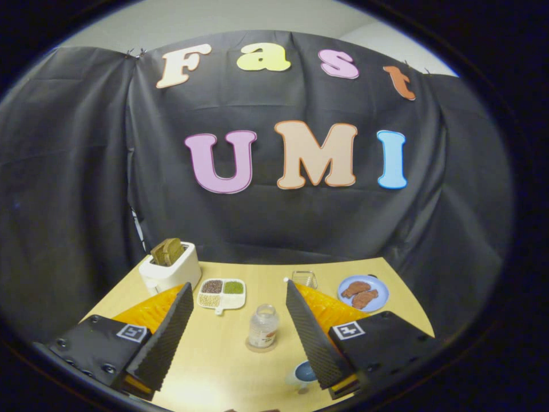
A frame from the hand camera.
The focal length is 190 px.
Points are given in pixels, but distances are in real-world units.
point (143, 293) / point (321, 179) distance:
831 millimetres.
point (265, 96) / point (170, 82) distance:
453 millimetres.
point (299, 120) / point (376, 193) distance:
482 millimetres.
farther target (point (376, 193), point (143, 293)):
Point (376, 193).
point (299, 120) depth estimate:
660 millimetres.
